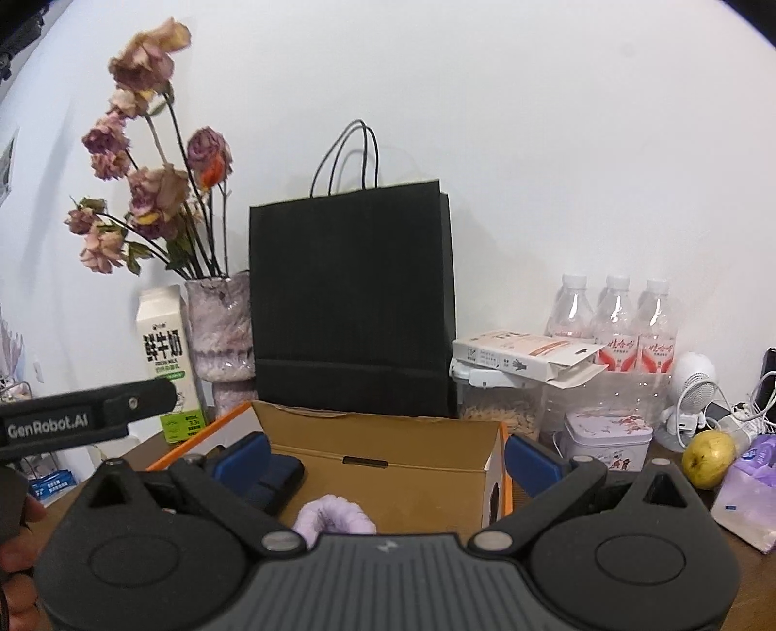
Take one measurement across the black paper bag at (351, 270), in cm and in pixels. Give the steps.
Actual size ≈ 25.6 cm
Opposite edges: (348, 192), (357, 412)
Apparent size = sqrt((357 - 348)^2 + (412 - 192)^2) = 220 px
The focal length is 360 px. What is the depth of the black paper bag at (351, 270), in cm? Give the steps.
Depth = focal length * actual size / apparent size = 360 * 25.6 / 220 = 41.9 cm
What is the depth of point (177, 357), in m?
0.458
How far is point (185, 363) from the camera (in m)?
0.465
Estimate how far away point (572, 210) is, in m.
0.402
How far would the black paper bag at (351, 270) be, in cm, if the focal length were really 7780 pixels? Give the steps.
Depth = focal length * actual size / apparent size = 7780 * 25.6 / 220 = 905.3 cm
